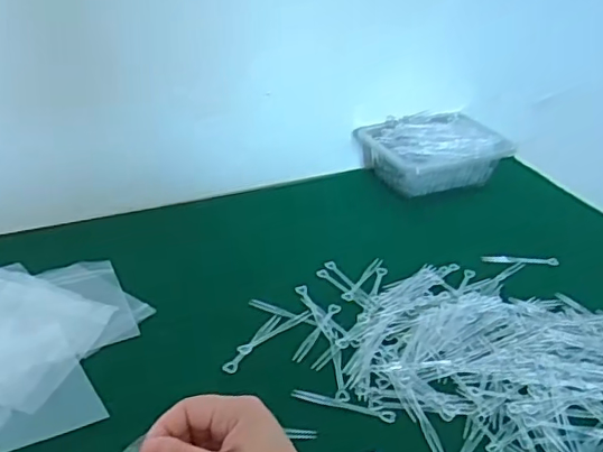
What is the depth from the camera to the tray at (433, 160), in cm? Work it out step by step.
Edges: (365, 165), (507, 139)
Physical size parallel to the image plane ~ 19.1 cm
Size in the image = sqrt((507 - 365)**2 + (165 - 139)**2) = 144 px
Focal length ~ 640 px
Depth = focal length * physical size / size in the image = 640 * 19.1 / 144 = 84.9 cm
